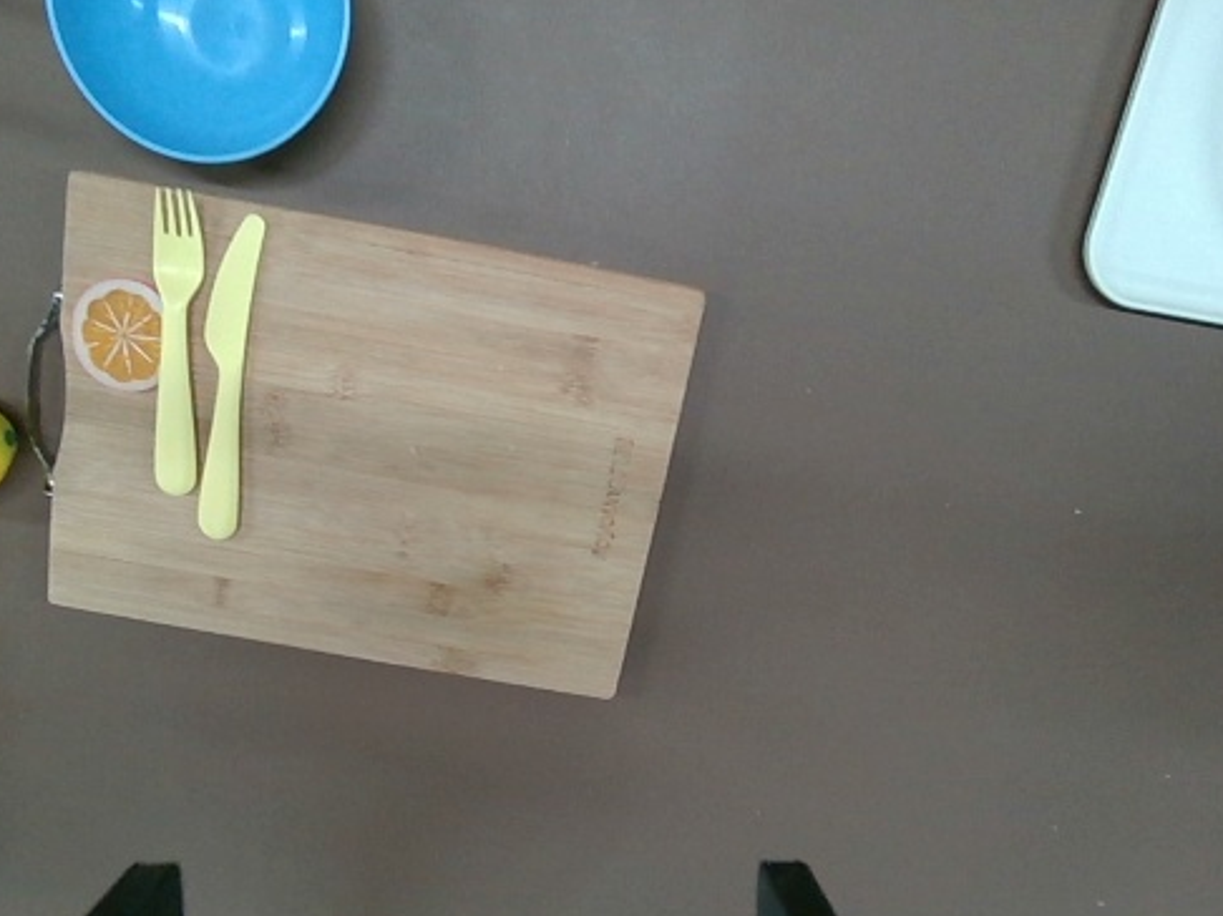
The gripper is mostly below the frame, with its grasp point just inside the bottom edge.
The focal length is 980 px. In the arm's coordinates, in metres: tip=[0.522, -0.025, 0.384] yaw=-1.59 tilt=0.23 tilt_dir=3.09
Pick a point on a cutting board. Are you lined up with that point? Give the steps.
Cutting board: at (461, 413)
Going straight down, the gripper lands at: (518, 411)
Error right in the image: about -0.029 m
Error up in the image: about -0.001 m
Image right, in the arm's axes = (cos(yaw), sin(yaw)) = (cos(-1.59), sin(-1.59)) = (-0.019, -1.000)
Image up, in the arm's axes = (-sin(yaw), cos(yaw)) = (1.000, -0.019)
Move = error right * image right + error up * image up = -0.029 * (-0.019, -1.000) + (-0.001) * (1.000, -0.019) = (0.000, 0.029) m
Goal = tip + move = (0.522, -0.025) + (0.000, 0.029) = (0.522, 0.004) m
Length of the move = sqrt(0.000^2 + 0.029^2) = 0.029 m
Lined up (within 0.02 m)? 0.029 >= 0.02, so no
